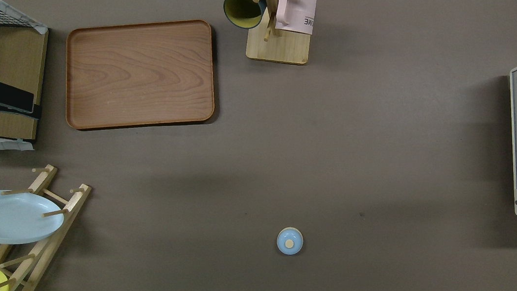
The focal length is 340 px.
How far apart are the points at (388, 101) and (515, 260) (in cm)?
50.4
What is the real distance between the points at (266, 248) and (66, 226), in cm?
48.5
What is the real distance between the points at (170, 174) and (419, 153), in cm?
62.9
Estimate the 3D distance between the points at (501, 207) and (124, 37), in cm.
105.7
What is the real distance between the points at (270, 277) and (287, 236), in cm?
11.6
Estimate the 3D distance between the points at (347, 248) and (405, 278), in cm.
15.7
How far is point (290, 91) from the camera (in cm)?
86.9
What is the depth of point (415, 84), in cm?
87.1
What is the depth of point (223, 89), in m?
0.86
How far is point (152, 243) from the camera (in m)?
0.82
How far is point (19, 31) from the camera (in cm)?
86.0
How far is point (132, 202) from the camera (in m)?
0.84
